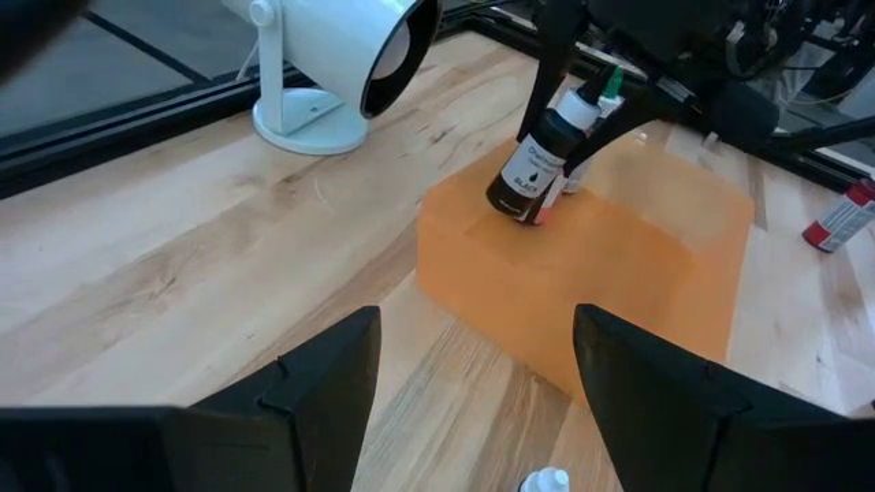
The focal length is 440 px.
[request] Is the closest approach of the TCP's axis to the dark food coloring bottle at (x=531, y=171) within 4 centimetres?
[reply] No.
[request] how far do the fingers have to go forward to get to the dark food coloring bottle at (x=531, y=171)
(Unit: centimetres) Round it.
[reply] 22 centimetres.
